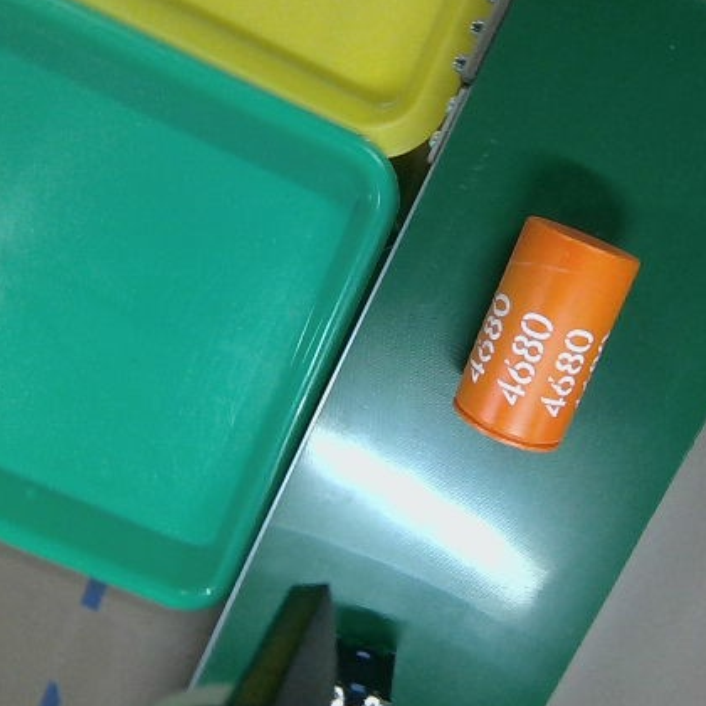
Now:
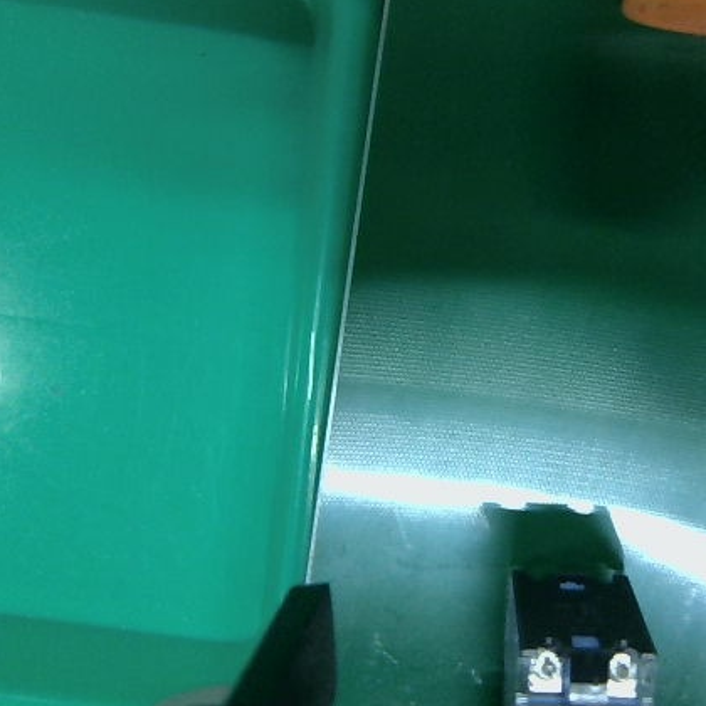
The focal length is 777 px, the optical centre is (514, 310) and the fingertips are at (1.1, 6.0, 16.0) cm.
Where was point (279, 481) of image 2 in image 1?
[255, 454]
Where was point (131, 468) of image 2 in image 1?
[165, 420]
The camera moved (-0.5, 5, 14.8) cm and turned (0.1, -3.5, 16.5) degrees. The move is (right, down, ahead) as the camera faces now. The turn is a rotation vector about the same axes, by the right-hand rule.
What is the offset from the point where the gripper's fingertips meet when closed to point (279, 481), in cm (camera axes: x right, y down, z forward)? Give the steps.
Same point in image 1: (255, 454)
Lens distortion: small
Without the rotation = (255, 454) rotated by (-0.1, 3.5, -16.5) degrees = (357, 513)
Parallax in x = 357 − 279 = 78 px
Pixels from centre = 357 − 514 = -157 px
Depth = (focal length × move right − pixels from centre × move ahead) / parallax = (777 × (-0.5) − (-157) × 14.8) / 78 = (-388.5 − (-2323.6)) / 78 = 1935.1 / 78 = 24.8 cm
Right of the camera = (x − centre x) × depth / focal length = (279 − 514) × 24.8 / 777 = -7.5 cm
Down from the camera = (y − centre y) × depth / focal length = (481 − 310) × 24.8 / 777 = 5.5 cm
From the fingertips = (right, down, depth) − fingertips = (-7.5, 5.5, 24.8) − (1.1, 6.0, 16.0) = (-8.6, -0.5, 8.8) cm
Between the fingers? no
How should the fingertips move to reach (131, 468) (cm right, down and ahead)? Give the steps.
Same point in image 1: (165, 420)
Lens distortion: small
Without the rotation = (165, 420) rotated by (-0.1, 3.5, -16.5) degrees = (264, 505)
Parallax in x = 264 − 131 = 133 px
Pixels from centre = 264 − 514 = -250 px
Depth = (focal length × move right − pixels from centre × move ahead) / parallax = (777 × (-0.5) − (-250) × 14.8) / 133 = (-388.5 − (-3700)) / 133 = 3311.5 / 133 = 24.9 cm
Right of the camera = (x − centre x) × depth / focal length = (131 − 514) × 24.9 / 777 = -12.3 cm
Down from the camera = (y − centre y) × depth / focal length = (468 − 310) × 24.9 / 777 = 5.1 cm
From the fingertips = (right, down, depth) − fingertips = (-12.3, 5.1, 24.9) − (1.1, 6.0, 16.0) = (-13.4, -0.9, 8.9) cm
Between the fingers? no
